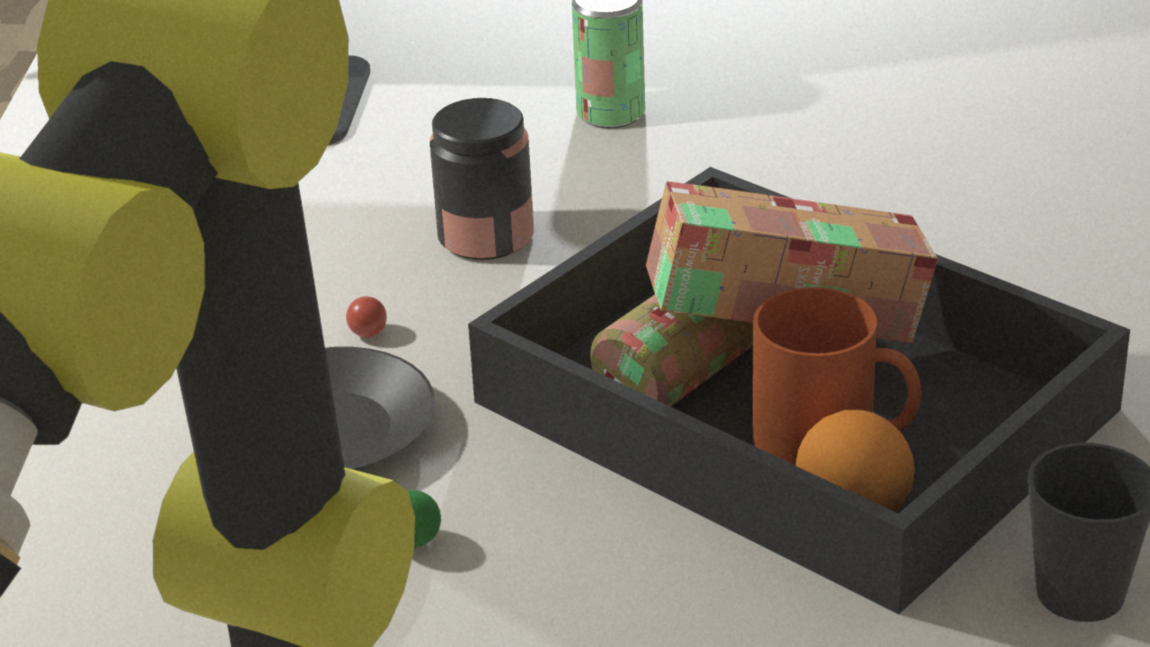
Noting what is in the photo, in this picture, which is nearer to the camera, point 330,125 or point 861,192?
point 330,125

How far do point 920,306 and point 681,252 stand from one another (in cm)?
19.3

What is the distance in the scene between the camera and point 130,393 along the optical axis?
1.05 m

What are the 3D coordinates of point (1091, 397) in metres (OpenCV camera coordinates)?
(0.384, 0.055, 1.665)

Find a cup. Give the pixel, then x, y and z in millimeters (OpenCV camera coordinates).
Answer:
(1081,548), at (334, 148, 1477)

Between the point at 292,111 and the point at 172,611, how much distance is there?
0.57 metres

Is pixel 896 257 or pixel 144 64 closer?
pixel 144 64

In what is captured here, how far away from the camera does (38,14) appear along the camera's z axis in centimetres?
435.1

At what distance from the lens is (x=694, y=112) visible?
2.13 metres

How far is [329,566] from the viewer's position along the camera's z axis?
125.1 centimetres

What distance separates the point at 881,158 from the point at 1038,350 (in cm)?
36.9

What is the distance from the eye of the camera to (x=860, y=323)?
166.5 centimetres

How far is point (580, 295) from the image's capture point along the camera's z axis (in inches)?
70.85

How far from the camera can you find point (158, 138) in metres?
1.06

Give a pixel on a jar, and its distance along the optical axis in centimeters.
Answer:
(482,178), 188.0 centimeters

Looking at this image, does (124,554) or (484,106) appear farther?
(484,106)

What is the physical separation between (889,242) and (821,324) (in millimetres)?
80

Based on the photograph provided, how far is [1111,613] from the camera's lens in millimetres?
1524

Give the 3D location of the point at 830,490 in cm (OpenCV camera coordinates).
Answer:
(17.5, 11.4, 153.3)
